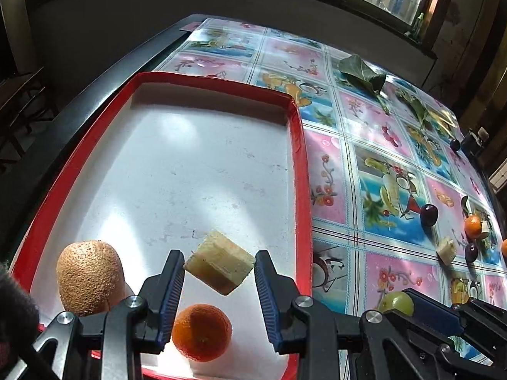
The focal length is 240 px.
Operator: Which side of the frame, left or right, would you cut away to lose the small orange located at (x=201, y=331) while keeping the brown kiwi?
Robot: Right
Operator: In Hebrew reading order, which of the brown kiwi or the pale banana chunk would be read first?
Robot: The pale banana chunk
